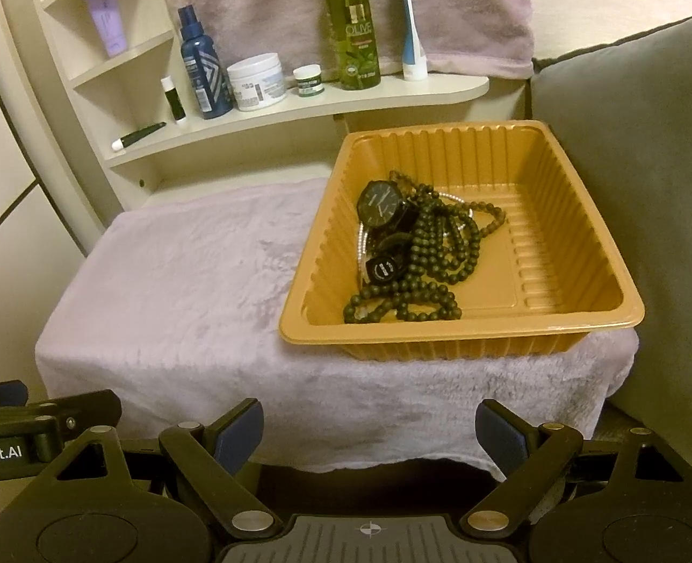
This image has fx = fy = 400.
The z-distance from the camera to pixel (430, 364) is 26.1 cm.
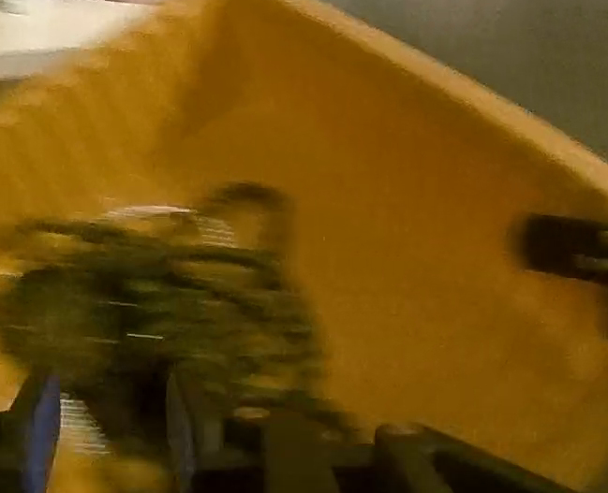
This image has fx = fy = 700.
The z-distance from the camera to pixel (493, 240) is 25.1 cm.
